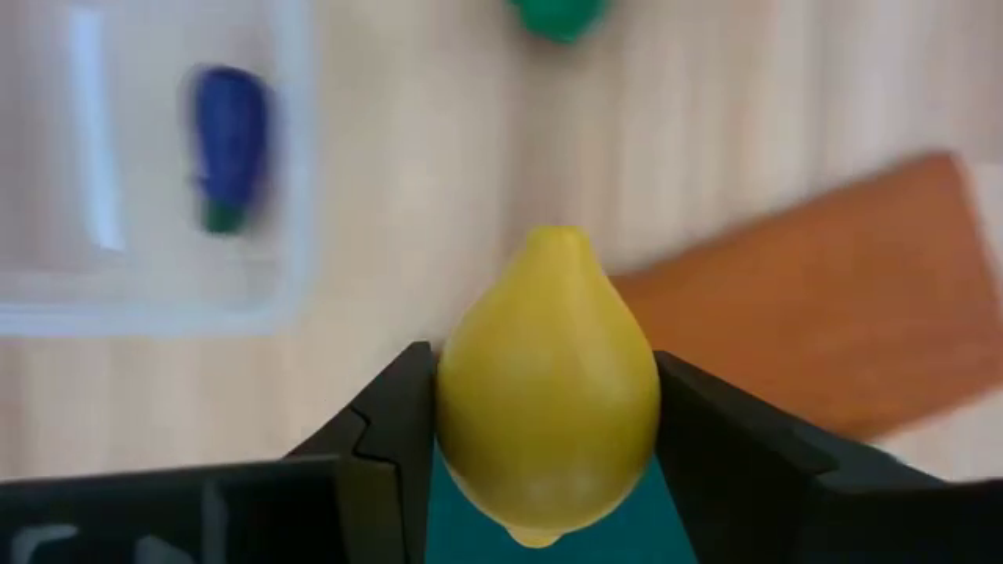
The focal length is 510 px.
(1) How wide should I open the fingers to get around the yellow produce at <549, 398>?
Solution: About 4.3 centimetres, judging by the image.
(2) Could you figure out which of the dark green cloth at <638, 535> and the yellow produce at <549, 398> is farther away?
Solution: Farther: the dark green cloth
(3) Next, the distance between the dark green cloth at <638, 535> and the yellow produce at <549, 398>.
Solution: Straight line: 19.4 centimetres.
